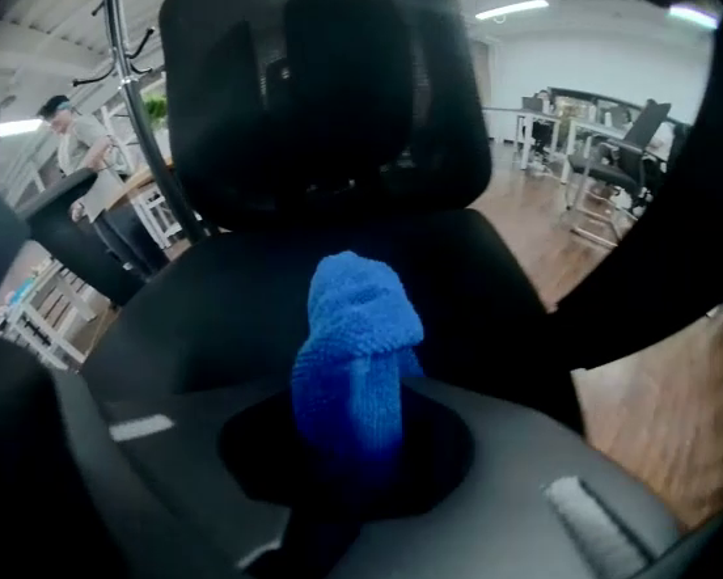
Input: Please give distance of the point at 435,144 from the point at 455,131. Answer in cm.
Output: 2.7 cm.
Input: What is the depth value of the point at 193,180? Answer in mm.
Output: 225 mm.
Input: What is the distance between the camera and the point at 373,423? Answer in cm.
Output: 6.9 cm.
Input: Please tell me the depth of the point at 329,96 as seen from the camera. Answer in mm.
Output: 154 mm.
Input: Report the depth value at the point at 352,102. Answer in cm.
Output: 16.0 cm.
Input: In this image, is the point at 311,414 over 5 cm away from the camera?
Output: Yes.
